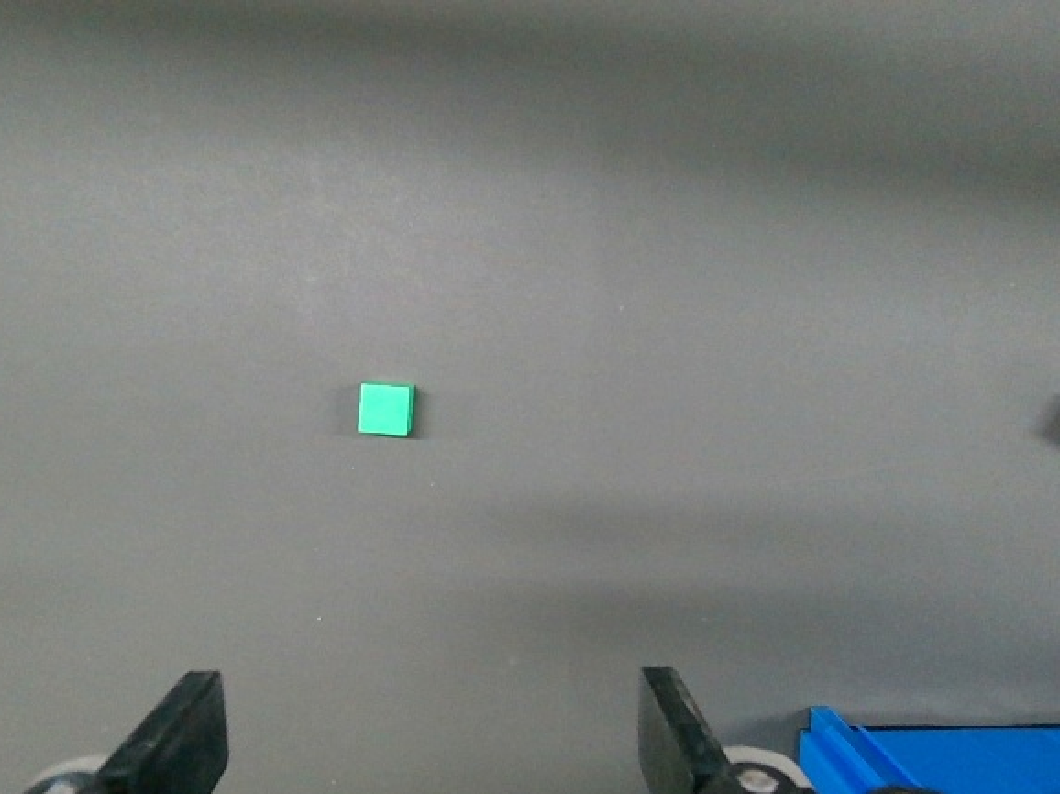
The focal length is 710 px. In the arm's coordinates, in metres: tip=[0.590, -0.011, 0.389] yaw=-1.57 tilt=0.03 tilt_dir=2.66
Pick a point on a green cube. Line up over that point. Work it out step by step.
Green cube: pixel (386, 404)
Going straight down, the gripper lands at: (473, 470)
Gap right in the picture: about -0.063 m
Gap up in the picture: about 0.053 m
Picture right, in the arm's axes = (cos(yaw), sin(yaw)) = (cos(-1.57), sin(-1.57)) = (0.001, -1.000)
Picture up, in the arm's axes = (-sin(yaw), cos(yaw)) = (1.000, 0.001)
Move = gap right * picture right + gap up * picture up = -0.063 * (0.001, -1.000) + 0.053 * (1.000, 0.001) = (0.053, 0.063) m
New position = tip + move = (0.590, -0.011) + (0.053, 0.063) = (0.643, 0.052) m
Length of the move = sqrt(0.053^2 + 0.063^2) = 0.082 m
Already lined up (within 0.02 m)? 0.082 >= 0.02, so no
